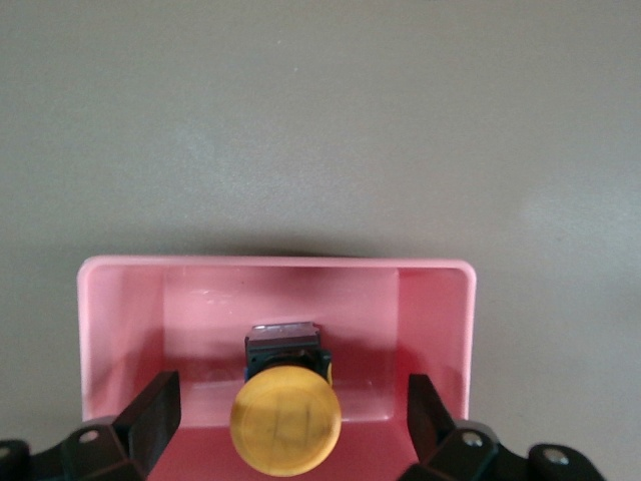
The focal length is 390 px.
the pink bin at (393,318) left or right of hand = Right.
distance from camera to the pink bin = 22 cm.
wrist-cam vertical offset from the gripper's centerline to the pink bin = Up by 1 cm.
jaw tip to the yellow button distance = 3 cm.
